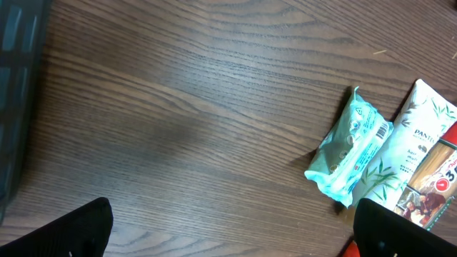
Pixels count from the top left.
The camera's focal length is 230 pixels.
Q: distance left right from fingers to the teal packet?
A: With respect to the gripper tips, the lateral displacement of the teal packet is 13.9 centimeters to the right.
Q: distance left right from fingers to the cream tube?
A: With respect to the gripper tips, the lateral displacement of the cream tube is 24.6 centimeters to the right.
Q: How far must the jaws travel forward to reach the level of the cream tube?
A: The fingertips would draw even with the cream tube after a forward move of 19.4 centimeters.
